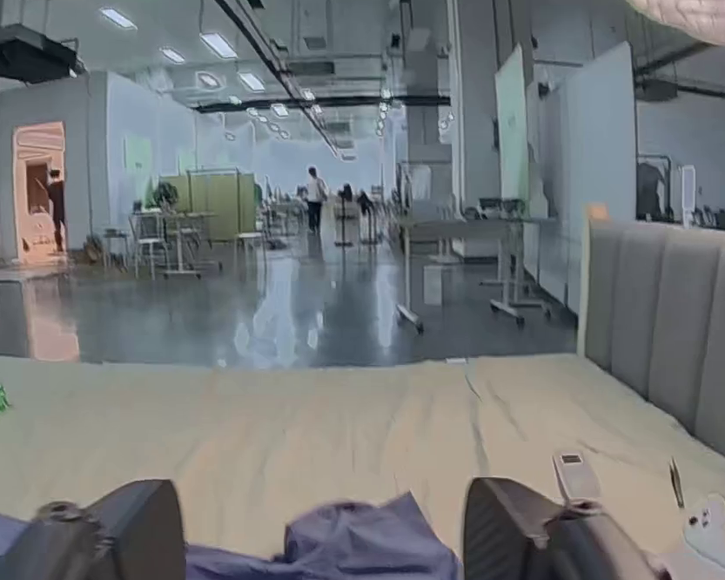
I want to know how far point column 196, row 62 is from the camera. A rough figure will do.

roughly 7.3m

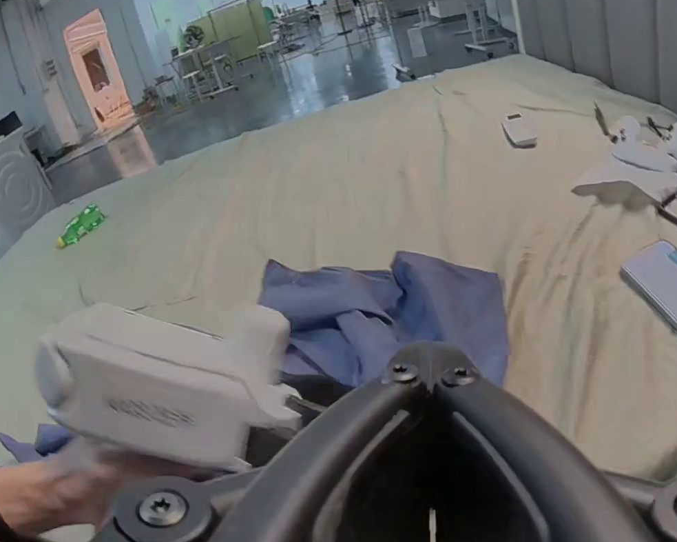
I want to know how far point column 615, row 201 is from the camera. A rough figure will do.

roughly 0.4m

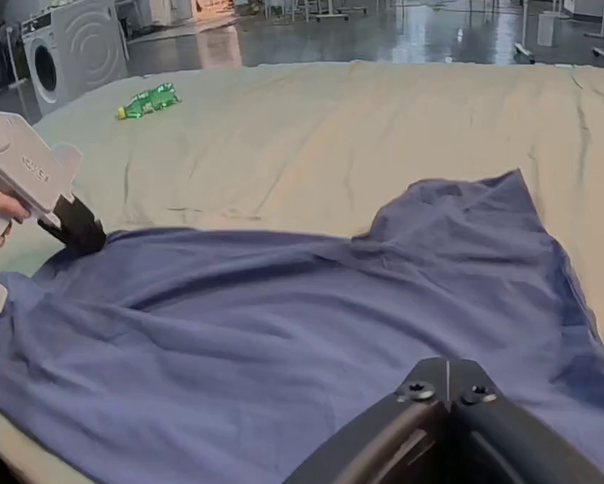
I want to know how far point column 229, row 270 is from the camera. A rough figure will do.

roughly 0.4m

